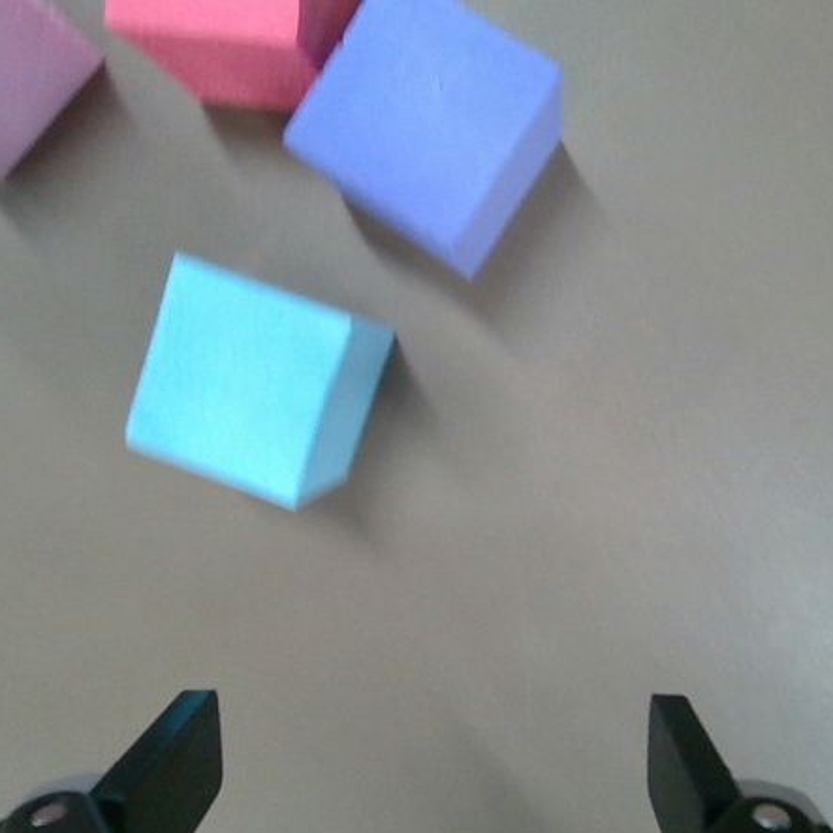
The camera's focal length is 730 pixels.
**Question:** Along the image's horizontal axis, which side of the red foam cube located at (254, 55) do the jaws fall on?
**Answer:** right

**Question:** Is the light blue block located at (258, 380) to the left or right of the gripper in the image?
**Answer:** left

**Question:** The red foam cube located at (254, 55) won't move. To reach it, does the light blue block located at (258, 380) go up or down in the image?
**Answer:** up

